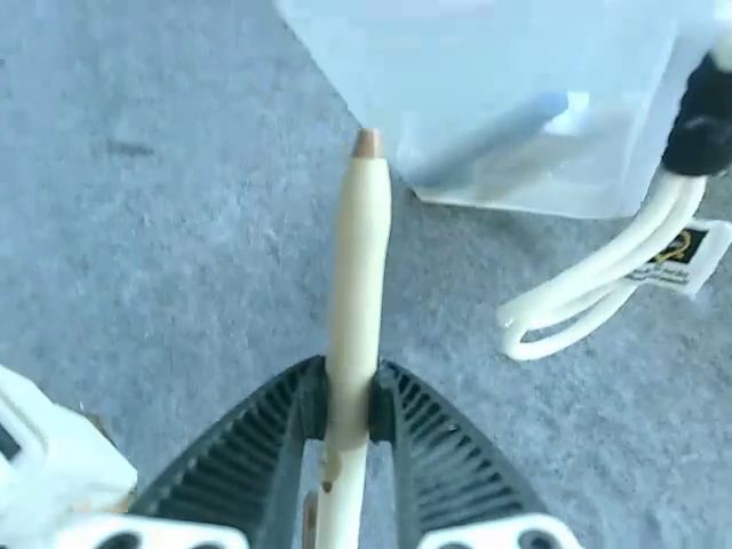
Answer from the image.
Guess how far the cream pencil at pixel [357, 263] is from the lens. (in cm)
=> 11.2 centimeters
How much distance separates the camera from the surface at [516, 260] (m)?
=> 0.304 meters
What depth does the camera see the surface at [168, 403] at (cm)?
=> 25.8 centimeters
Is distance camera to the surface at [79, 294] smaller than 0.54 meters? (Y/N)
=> Y
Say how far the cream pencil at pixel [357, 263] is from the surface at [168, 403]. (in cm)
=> 18.9 centimeters
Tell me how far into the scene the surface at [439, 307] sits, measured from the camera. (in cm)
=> 28.8 centimeters
